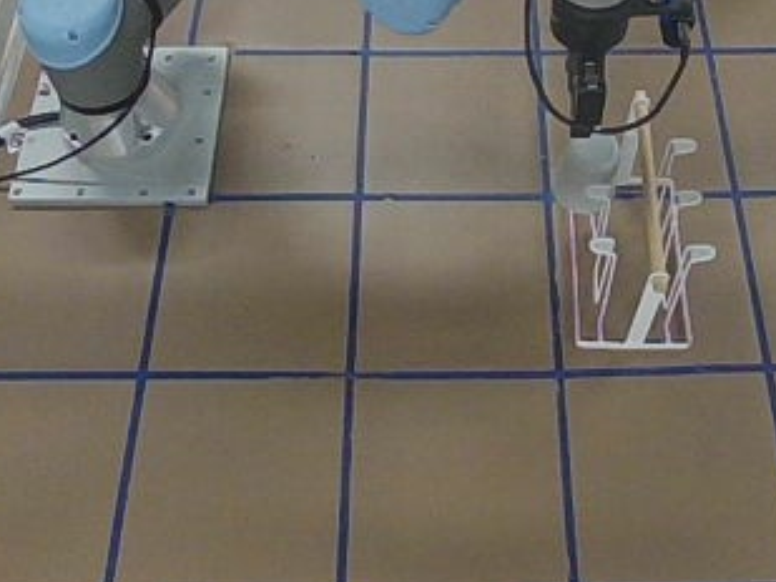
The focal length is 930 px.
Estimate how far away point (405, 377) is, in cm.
106.0
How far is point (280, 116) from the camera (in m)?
1.247
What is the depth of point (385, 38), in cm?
131.0
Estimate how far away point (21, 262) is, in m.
1.135
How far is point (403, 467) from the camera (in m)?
1.007
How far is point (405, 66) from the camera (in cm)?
128.6
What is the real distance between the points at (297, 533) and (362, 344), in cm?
22.2
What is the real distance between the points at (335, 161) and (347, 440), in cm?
37.2
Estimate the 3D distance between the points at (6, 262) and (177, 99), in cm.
29.2
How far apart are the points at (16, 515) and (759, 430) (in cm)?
80.8
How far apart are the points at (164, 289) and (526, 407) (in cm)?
45.5
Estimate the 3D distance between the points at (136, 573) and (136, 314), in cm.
29.7
